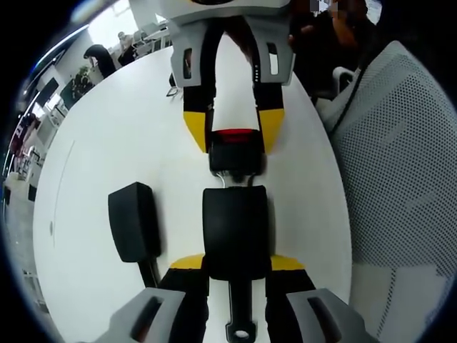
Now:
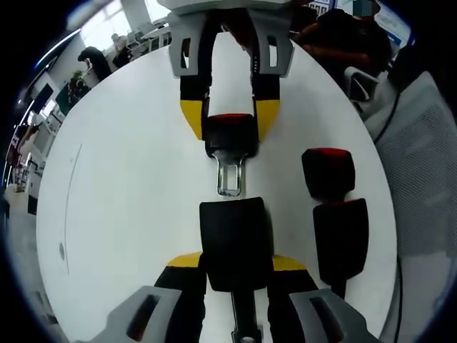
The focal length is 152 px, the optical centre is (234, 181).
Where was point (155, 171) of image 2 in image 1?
[113, 159]
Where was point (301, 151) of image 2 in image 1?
hidden
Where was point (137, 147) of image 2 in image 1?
[107, 142]
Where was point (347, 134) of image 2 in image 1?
[287, 124]
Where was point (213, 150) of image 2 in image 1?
moved
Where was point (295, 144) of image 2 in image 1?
hidden
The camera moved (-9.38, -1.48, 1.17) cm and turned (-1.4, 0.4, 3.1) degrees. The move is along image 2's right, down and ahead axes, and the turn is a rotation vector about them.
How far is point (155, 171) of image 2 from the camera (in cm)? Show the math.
In image 1: (113, 159)
Lens distortion: too large to triangulate
Depth ≈ 15.9 cm
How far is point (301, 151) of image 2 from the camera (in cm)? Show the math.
In image 1: hidden, so can't triangulate
Depth ≈ 15.4 cm
